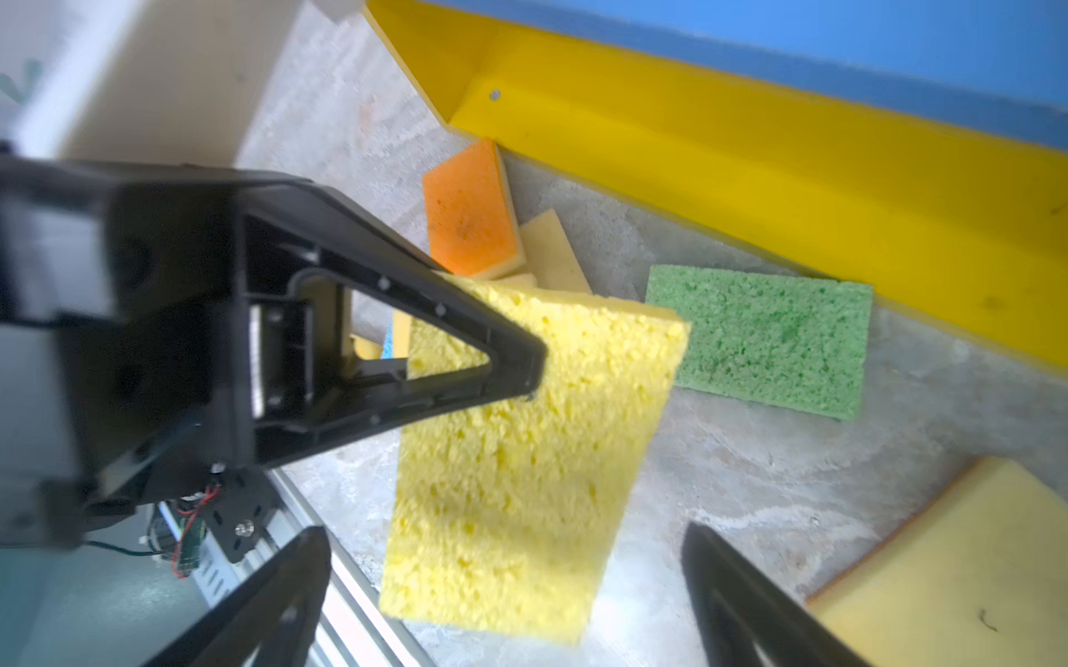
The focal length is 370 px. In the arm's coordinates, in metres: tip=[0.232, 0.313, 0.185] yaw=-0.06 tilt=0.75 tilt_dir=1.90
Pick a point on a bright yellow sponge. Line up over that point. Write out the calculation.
Bright yellow sponge: at (517, 473)
Spot straight below the gripper: (530, 519)
Offset right in the image ≈ -0.002 m
Offset up in the image ≈ 0.014 m
Image right, in the arm's axes = (cos(yaw), sin(yaw)) = (cos(-0.06), sin(-0.06)) = (0.998, -0.060)
Image up, in the arm's axes = (-sin(yaw), cos(yaw)) = (0.060, 0.998)
Move = offset right * image right + offset up * image up = -0.002 * (0.998, -0.060) + 0.014 * (0.060, 0.998) = (-0.001, 0.014) m
Target = tip + move = (0.232, 0.313) + (-0.001, 0.014) = (0.231, 0.327) m
Distance to move = sqrt((-0.001)^2 + 0.014^2) = 0.014 m
Lined up to begin with (within 0.02 m)? 0.014 < 0.02, so yes
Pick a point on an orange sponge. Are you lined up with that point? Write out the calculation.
Orange sponge: at (473, 230)
Spot straight below the gripper: (530, 519)
Offset right in the image ≈ -0.070 m
Offset up in the image ≈ 0.157 m
Image right, in the arm's axes = (cos(yaw), sin(yaw)) = (cos(-0.06), sin(-0.06)) = (0.998, -0.060)
Image up, in the arm's axes = (-sin(yaw), cos(yaw)) = (0.060, 0.998)
Move = offset right * image right + offset up * image up = -0.070 * (0.998, -0.060) + 0.157 * (0.060, 0.998) = (-0.060, 0.161) m
Target = tip + move = (0.232, 0.313) + (-0.060, 0.161) = (0.172, 0.474) m
Distance to move = sqrt((-0.060)^2 + 0.161^2) = 0.172 m
Lined up (within 0.02 m)? 0.172 >= 0.02, so no
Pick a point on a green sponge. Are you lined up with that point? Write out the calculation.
Green sponge: at (780, 329)
Spot straight below the gripper: (530, 519)
Offset right in the image ≈ 0.119 m
Offset up in the image ≈ 0.077 m
Image right, in the arm's axes = (cos(yaw), sin(yaw)) = (cos(-0.06), sin(-0.06)) = (0.998, -0.060)
Image up, in the arm's axes = (-sin(yaw), cos(yaw)) = (0.060, 0.998)
Move = offset right * image right + offset up * image up = 0.119 * (0.998, -0.060) + 0.077 * (0.060, 0.998) = (0.123, 0.070) m
Target = tip + move = (0.232, 0.313) + (0.123, 0.070) = (0.355, 0.383) m
Distance to move = sqrt(0.123^2 + 0.070^2) = 0.142 m
Lined up (within 0.02 m)? 0.142 >= 0.02, so no
